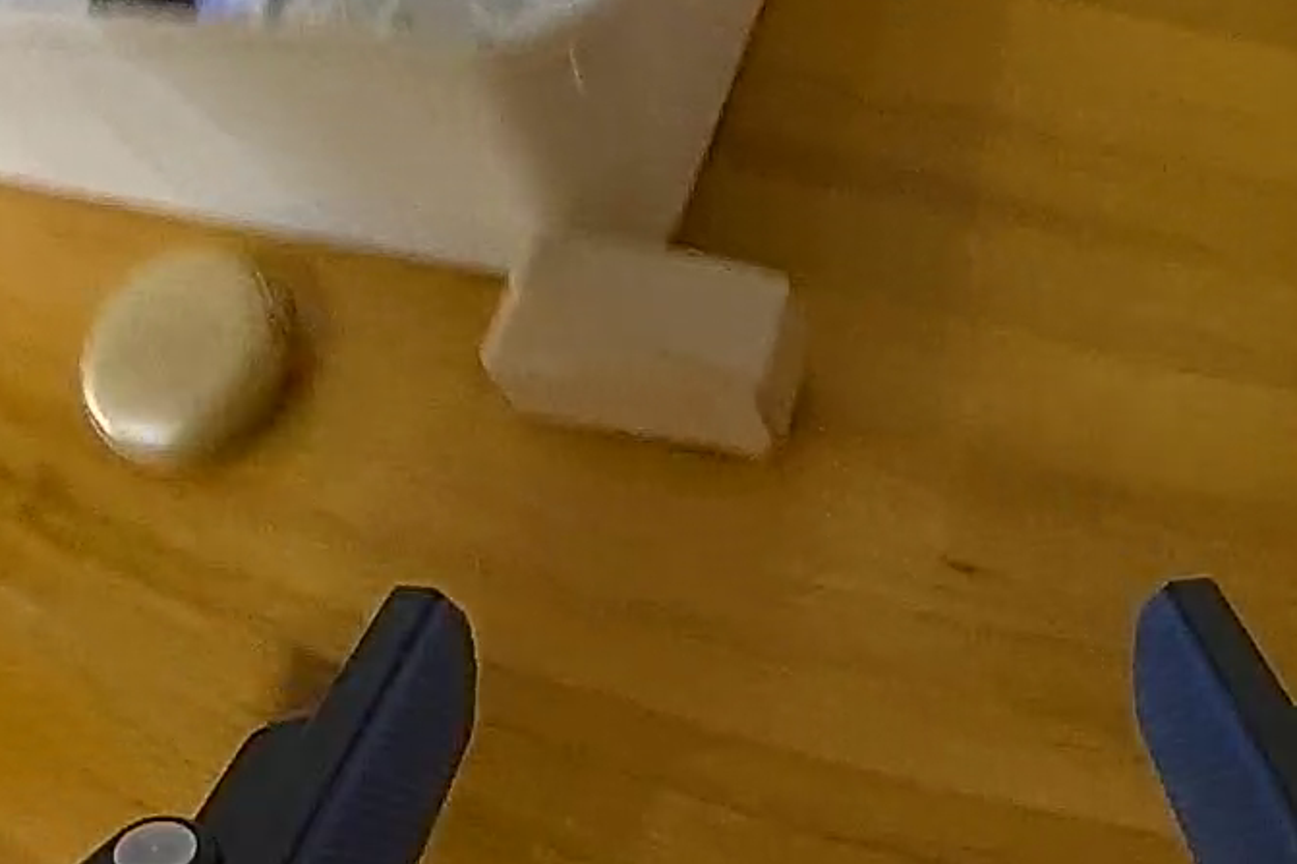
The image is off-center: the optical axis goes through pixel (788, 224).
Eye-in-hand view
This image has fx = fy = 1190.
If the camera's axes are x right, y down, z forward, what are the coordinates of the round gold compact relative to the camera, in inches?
-5.3, 0.7, 9.5
